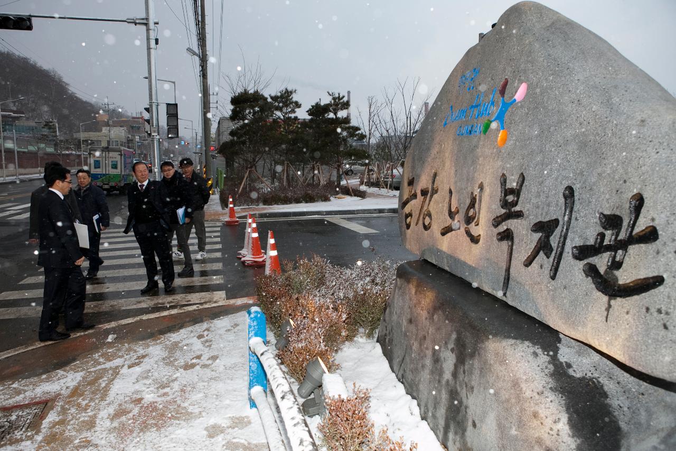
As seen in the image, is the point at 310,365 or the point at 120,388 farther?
the point at 120,388

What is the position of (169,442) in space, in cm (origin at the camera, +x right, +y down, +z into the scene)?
(-114, 146, 296)

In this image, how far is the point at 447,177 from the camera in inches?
132

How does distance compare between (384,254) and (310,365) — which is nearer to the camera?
(310,365)

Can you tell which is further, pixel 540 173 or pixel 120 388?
pixel 120 388

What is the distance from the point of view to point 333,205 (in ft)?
59.2

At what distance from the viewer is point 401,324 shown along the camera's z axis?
354cm

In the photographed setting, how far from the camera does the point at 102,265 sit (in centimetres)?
839

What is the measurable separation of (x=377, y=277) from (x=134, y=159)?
31.6 metres

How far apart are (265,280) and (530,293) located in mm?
3521

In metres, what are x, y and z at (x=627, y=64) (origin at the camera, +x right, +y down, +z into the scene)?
(1.48, -0.82, 2.24)

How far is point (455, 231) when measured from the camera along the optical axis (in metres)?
3.20

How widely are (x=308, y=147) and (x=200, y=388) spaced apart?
19.6 m

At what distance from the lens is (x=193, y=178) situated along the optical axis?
7.75 m

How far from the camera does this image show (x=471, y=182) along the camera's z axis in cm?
300

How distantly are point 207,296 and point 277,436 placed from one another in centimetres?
421

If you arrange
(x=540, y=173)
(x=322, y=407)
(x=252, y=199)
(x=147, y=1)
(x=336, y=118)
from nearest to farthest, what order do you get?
1. (x=540, y=173)
2. (x=322, y=407)
3. (x=147, y=1)
4. (x=252, y=199)
5. (x=336, y=118)

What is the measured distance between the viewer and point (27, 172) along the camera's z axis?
5644 centimetres

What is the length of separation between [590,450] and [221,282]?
19.8 ft

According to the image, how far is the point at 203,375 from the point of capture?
3891mm

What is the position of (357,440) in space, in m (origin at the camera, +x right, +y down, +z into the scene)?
(0.10, 1.15, 2.34)

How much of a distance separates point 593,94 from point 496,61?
3.22 ft

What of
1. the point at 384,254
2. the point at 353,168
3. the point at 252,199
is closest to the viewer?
the point at 384,254
